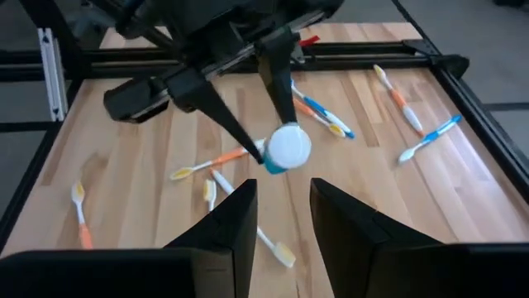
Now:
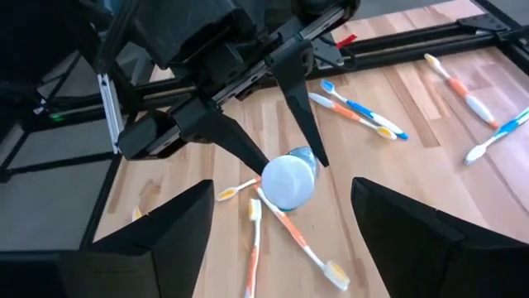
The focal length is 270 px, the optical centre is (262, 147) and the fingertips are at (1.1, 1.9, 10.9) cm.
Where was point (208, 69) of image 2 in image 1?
[208, 43]
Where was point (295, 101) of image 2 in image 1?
[280, 84]
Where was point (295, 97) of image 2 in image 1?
[281, 80]
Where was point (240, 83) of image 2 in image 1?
[230, 60]
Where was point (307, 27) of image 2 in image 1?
[294, 21]
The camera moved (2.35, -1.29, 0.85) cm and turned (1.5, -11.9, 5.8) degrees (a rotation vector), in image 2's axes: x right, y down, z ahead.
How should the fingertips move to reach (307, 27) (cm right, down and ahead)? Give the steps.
Same point in image 1: (294, 21)
Lens distortion: small
Corrected for the turn = (294, 21) rotated by (-1.5, 11.9, -5.8) degrees = (339, 19)
Parallax in x = 339 - 307 = 32 px
Pixels from centre = 339 - 262 = 77 px
Depth = (focal length * move right - pixels from centre * move ahead) / parallax = (270 * 2.35 - 77 * 0.85) / 32 = (634.5 - 65.45) / 32 = 569.05 / 32 = 17.8 cm
Right of the camera = (x - centre x) * depth / focal length = (307 - 262) * 17.8 / 270 = 3.0 cm
Down from the camera = (y - centre y) * depth / focal length = (27 - 147) * 17.8 / 270 = -7.9 cm
Offset = (right, down, depth) - fingertips = (3.0, -7.9, 17.8) - (1.1, 1.9, 10.9) = (1.9, -9.8, 6.9) cm
Is that point where the fingertips would close? no
